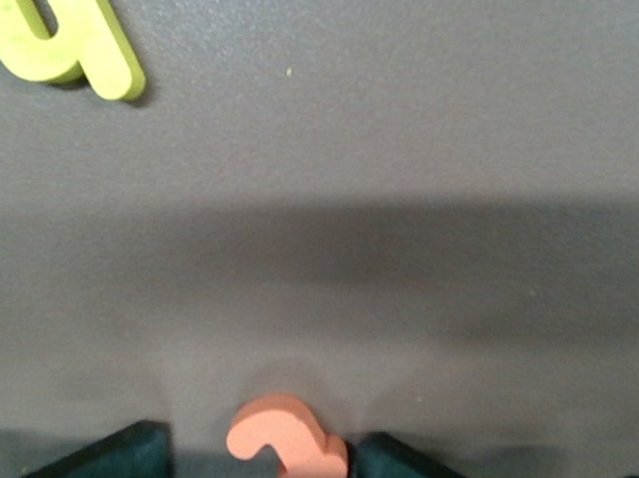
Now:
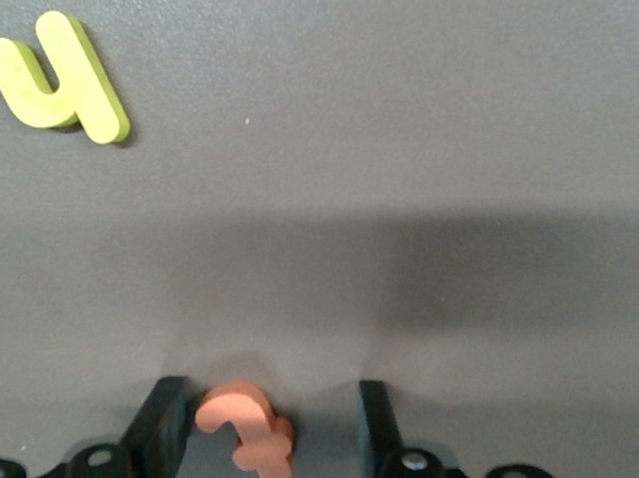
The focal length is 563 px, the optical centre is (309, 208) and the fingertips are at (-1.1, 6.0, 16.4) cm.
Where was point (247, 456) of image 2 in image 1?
out of view
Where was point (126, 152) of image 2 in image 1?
[142, 113]
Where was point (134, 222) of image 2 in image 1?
[151, 198]
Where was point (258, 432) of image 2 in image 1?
[305, 455]
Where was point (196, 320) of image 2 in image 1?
[228, 319]
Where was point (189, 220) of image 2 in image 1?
[218, 196]
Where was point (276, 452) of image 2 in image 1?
out of view
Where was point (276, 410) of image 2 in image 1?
[326, 427]
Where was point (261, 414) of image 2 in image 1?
[307, 434]
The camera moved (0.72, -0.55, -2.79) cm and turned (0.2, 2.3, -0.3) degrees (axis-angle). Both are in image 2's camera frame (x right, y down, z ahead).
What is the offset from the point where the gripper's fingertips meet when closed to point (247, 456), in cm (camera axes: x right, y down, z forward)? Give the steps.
Same point in image 1: out of view, so can't triangulate
Depth by eye ≈ 14.8 cm
Right of the camera = (x − centre x) × depth / focal length = (247 − 309) × 14.8 / 563 = -1.6 cm
Down from the camera = (y − centre y) × depth / focal length = (456 − 208) × 14.8 / 563 = 6.5 cm
From the fingertips = (right, down, depth) − fingertips = (-1.6, 6.5, 14.8) − (-1.1, 6.0, 16.4) = (-0.5, 0.5, -1.6) cm
Would closing now pinch that exact spot? yes
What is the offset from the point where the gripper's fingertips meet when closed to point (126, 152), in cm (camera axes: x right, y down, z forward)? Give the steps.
Same point in image 1: (142, 113)
Lens distortion: small
Without the rotation = (142, 113) rotated by (-0.2, -2.3, 0.3) degrees = (118, 113)
Parallax in y = 113 − 152 = -39 px
Pixels from centre = 113 − 208 = -95 px
Depth = (focal length × move down − pixels from centre × move ahead) / parallax = (563 × (-0.55) − (-95) × (-2.79)) / (-39) = (-309.65 − 265.05) / (-39) = -574.7 / (-39) = 14.7 cm
Right of the camera = (x − centre x) × depth / focal length = (126 − 309) × 14.7 / 563 = -4.8 cm
Down from the camera = (y − centre y) × depth / focal length = (152 − 208) × 14.7 / 563 = -1.5 cm
From the fingertips = (right, down, depth) − fingertips = (-4.8, -1.5, 14.7) − (-1.1, 6.0, 16.4) = (-3.7, -7.5, -1.7) cm
Would closing now pinch that exact spot? no
